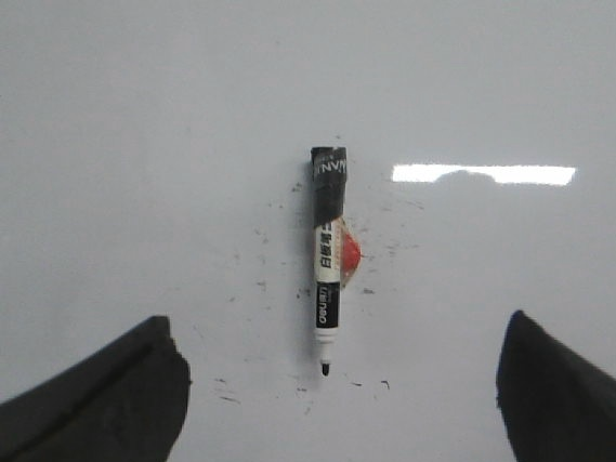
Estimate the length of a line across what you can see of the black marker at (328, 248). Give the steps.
Actual size ≈ 13.5 cm
Endpoints: (328, 147), (328, 372)
Size in pixels = 372 − 147 = 225 px
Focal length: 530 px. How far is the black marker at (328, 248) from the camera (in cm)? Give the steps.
Depth = focal length × actual size ÷ size in pixels = 530 × 13.5 ÷ 225 = 31.8 cm
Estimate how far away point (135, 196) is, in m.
0.343
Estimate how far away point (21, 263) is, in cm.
34.7
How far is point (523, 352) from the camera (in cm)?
10.2
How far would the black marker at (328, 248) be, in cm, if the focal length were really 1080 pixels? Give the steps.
Depth = focal length × actual size ÷ size in pixels = 1080 × 13.5 ÷ 225 = 64.8 cm
